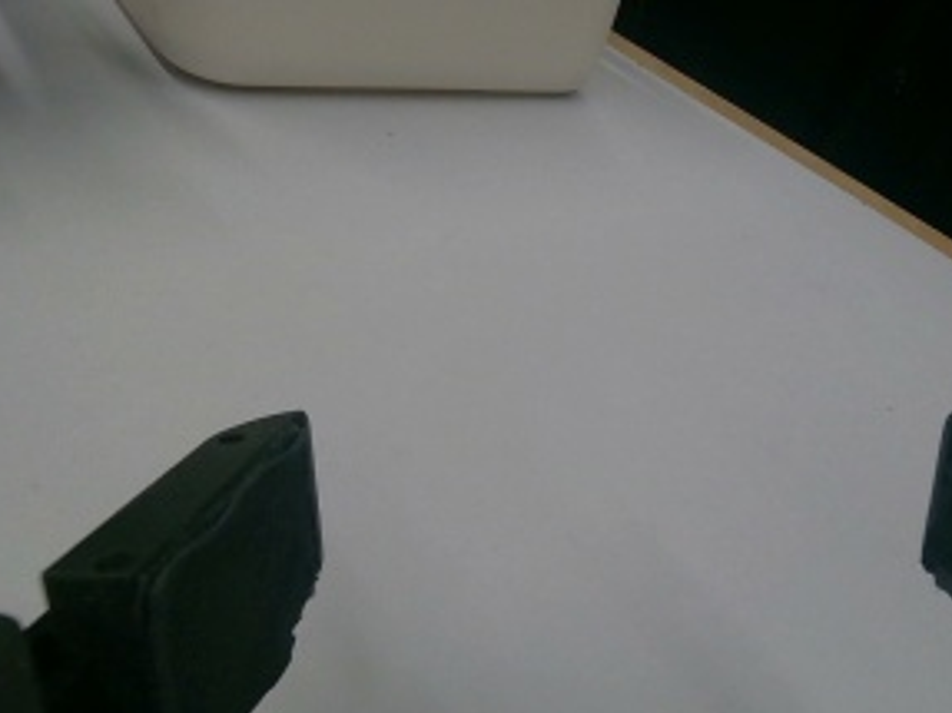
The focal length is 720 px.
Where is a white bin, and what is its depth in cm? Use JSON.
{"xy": [432, 44], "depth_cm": 35.0}
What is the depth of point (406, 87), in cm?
36.0
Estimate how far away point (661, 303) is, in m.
0.29
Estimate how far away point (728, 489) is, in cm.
21.7
